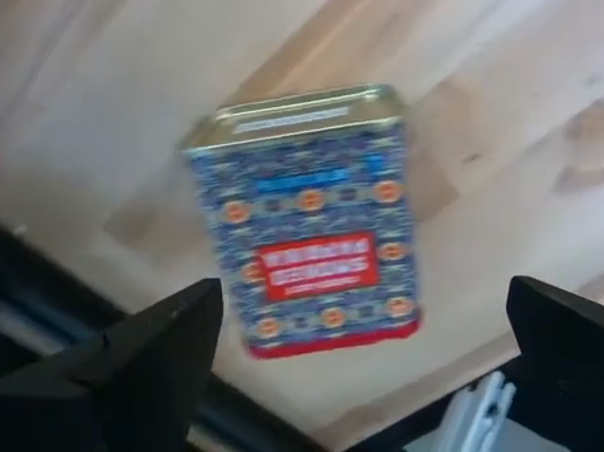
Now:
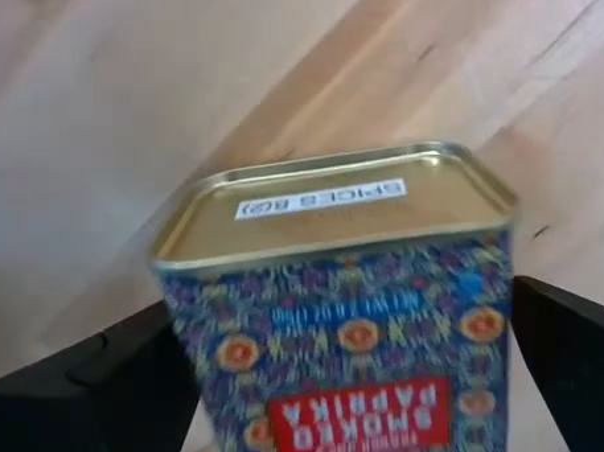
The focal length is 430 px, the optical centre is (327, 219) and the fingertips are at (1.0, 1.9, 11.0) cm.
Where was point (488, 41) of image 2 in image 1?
[432, 17]
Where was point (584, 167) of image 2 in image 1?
[501, 111]
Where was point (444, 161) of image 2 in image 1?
[379, 97]
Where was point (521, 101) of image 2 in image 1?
[455, 61]
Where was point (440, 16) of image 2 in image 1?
out of view
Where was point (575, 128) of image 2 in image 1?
[494, 83]
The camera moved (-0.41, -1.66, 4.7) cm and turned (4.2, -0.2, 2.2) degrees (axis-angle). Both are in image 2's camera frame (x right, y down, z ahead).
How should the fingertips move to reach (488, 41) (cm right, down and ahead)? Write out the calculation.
Same point in image 1: (432, 17)
Lens distortion: small
With the camera's turn undone = (432, 17) rotated by (-4.2, 0.2, -2.2) degrees = (423, 50)
Parallax in x = 423 - 488 = -65 px
Pixels from centre = 423 - 327 = 96 px
Depth = (focal length * move right - pixels from centre * move ahead) / parallax = (430 * (-0.41) - 96 * 4.7) / (-65) = (-176.3 - 451.2) / (-65) = -627.5 / (-65) = 9.7 cm
Right of the camera = (x - centre x) * depth / focal length = (488 - 327) * 9.7 / 430 = 3.6 cm
Down from the camera = (y - centre y) * depth / focal length = (41 - 219) * 9.7 / 430 = -4.0 cm
From the fingertips = (right, down, depth) - fingertips = (3.6, -4.0, 9.7) - (1.0, 1.9, 11.0) = (2.6, -5.9, -1.3) cm
If I closed now, would that point be between the fingertips? no
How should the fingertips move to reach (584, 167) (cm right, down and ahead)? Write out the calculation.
Same point in image 1: (501, 111)
Lens distortion: small
With the camera's turn undone = (501, 111) rotated by (-4.2, 0.2, -2.2) degrees = (496, 137)
Parallax in x = 496 - 584 = -88 px
Pixels from centre = 496 - 327 = 169 px
Depth = (focal length * move right - pixels from centre * move ahead) / parallax = (430 * (-0.41) - 169 * 4.7) / (-88) = (-176.3 - 794.3) / (-88) = -970.6 / (-88) = 11.0 cm
Right of the camera = (x - centre x) * depth / focal length = (584 - 327) * 11.0 / 430 = 6.6 cm
Down from the camera = (y - centre y) * depth / focal length = (167 - 219) * 11.0 / 430 = -1.3 cm
From the fingertips = (right, down, depth) - fingertips = (6.6, -1.3, 11.0) - (1.0, 1.9, 11.0) = (5.6, -3.2, 0.0) cm
If I closed now, would that point be between the fingertips? no
